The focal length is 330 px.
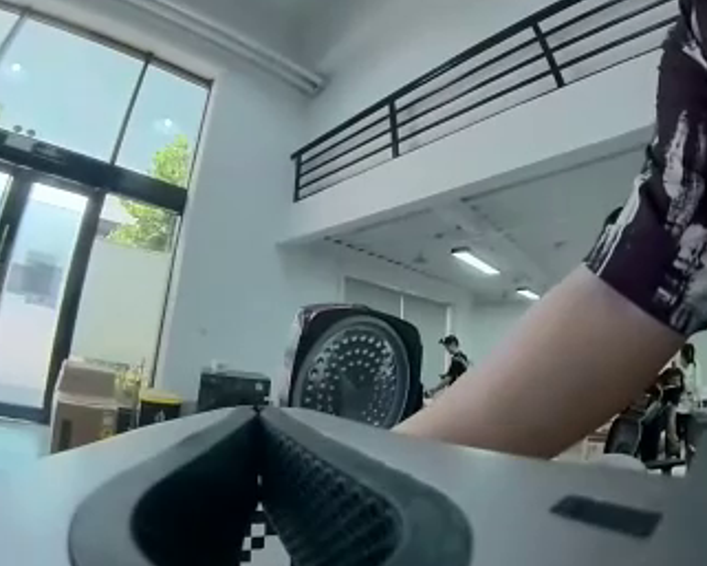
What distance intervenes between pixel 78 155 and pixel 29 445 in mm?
2868

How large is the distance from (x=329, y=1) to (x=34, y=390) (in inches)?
240.48

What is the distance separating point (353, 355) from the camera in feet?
1.706

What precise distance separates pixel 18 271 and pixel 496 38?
4910 mm

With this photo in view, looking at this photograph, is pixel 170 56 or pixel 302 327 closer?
pixel 302 327

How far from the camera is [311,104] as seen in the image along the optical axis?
14.707ft

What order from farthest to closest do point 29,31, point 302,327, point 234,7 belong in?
1. point 234,7
2. point 29,31
3. point 302,327

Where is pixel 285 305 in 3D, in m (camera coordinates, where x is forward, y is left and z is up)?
(4.088, 0.827, -0.282)

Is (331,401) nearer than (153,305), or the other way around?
(331,401)

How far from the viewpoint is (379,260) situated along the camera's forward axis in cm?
558.0

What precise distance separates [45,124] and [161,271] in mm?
2112

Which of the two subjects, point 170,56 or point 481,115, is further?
point 170,56

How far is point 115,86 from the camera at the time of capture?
2.814 metres

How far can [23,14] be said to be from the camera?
1848 mm

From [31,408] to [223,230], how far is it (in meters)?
2.793

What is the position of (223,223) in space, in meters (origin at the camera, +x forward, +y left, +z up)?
(3.556, 1.459, 0.677)

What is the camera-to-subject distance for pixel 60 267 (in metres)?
2.408

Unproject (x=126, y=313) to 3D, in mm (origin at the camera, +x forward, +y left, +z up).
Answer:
(2896, 2284, -375)

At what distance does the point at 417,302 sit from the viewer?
6444 mm

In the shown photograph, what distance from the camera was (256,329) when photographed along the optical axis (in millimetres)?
3767

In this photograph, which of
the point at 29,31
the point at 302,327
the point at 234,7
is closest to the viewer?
the point at 302,327

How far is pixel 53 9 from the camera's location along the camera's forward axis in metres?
2.039

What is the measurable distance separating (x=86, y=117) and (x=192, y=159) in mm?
1359
